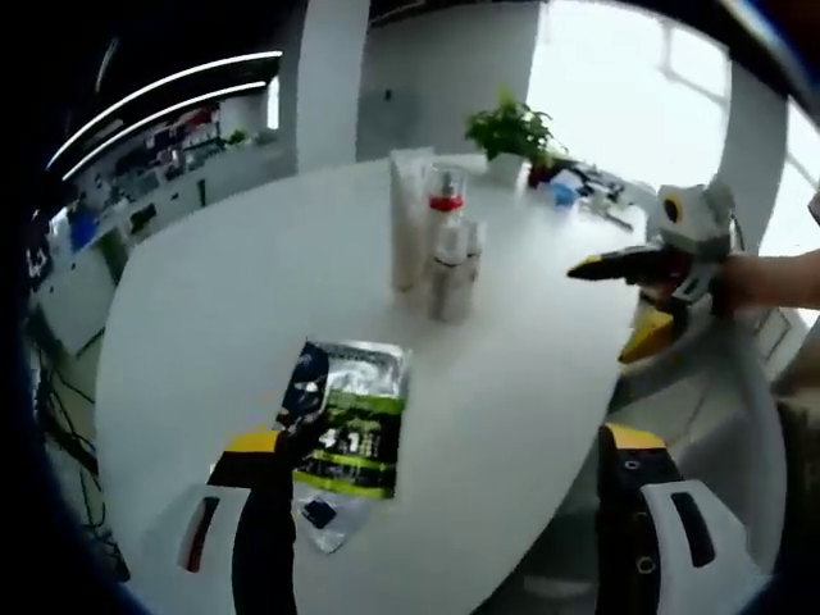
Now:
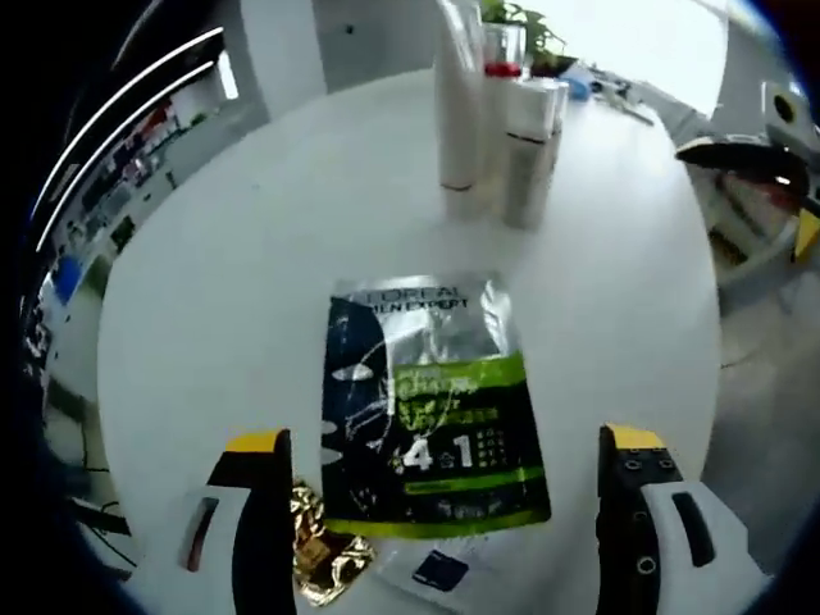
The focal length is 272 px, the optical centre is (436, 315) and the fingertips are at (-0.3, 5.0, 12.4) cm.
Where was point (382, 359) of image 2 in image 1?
[324, 382]
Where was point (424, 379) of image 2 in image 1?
[344, 399]
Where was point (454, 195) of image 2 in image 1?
[399, 291]
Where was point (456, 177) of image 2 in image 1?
[399, 280]
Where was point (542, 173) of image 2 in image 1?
[456, 286]
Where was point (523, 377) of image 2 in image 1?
[400, 411]
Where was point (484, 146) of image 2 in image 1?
[423, 260]
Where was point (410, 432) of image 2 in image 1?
[328, 424]
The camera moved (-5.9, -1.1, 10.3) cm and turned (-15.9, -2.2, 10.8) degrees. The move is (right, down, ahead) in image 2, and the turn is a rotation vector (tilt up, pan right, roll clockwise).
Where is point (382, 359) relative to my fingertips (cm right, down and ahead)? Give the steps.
Match in image 1: (324, 382)
Lens distortion: too large to triangulate
Depth by eye ~ 15.4 cm
Right of the camera = (x - centre x) * depth / focal length = (382 - 436) * 15.4 / 272 = -3.1 cm
Down from the camera = (y - centre y) * depth / focal length = (359 - 315) * 15.4 / 272 = 2.5 cm
Offset = (right, down, depth) - fingertips = (-3.1, 2.5, 15.4) - (-0.3, 5.0, 12.4) = (-2.8, -2.5, 3.0) cm
If I closed now, would that point be between the fingertips? no
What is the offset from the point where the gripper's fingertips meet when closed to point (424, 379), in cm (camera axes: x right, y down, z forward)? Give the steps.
Match in image 1: (344, 399)
Lens distortion: too large to triangulate
Depth by eye ~ 14.7 cm
Right of the camera ~ -0.7 cm
Down from the camera ~ 3.6 cm
Offset = (right, down, depth) - fingertips = (-0.7, 3.6, 14.7) - (-0.3, 5.0, 12.4) = (-0.4, -1.4, 2.3) cm
If I closed now, would that point be between the fingertips? no
